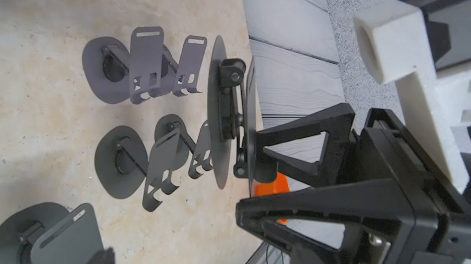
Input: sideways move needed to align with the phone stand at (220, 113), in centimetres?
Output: right 1.5 centimetres
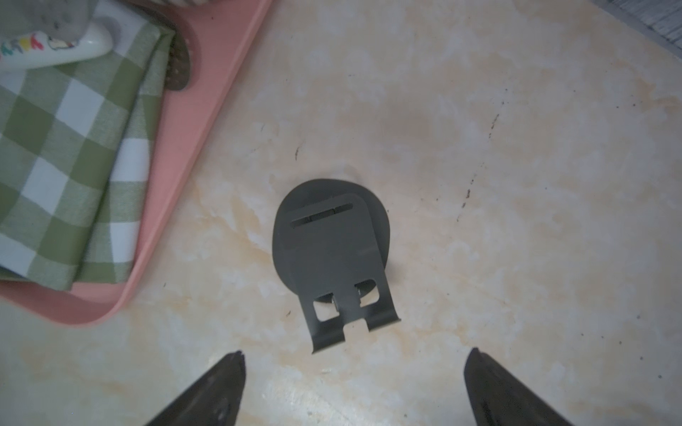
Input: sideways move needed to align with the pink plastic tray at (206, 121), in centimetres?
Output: left 8.8 centimetres
